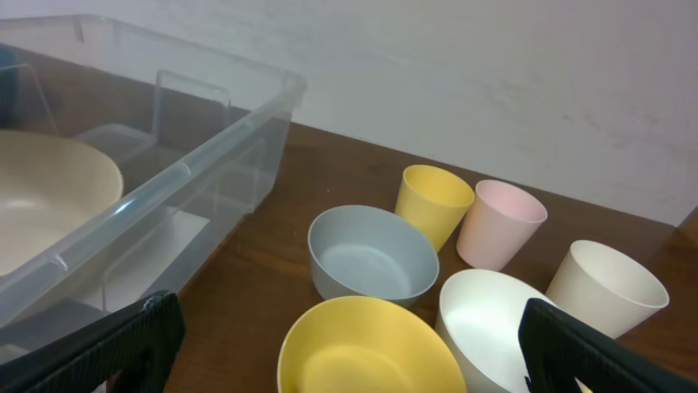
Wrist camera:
Where would you grab the pink cup at (505, 216), its right or left side, to pull it out toward the nearest side edge of the image?
right
In a left-right mirrored copy of this photo, which side shows the pink cup at (505, 216), right or left?
left
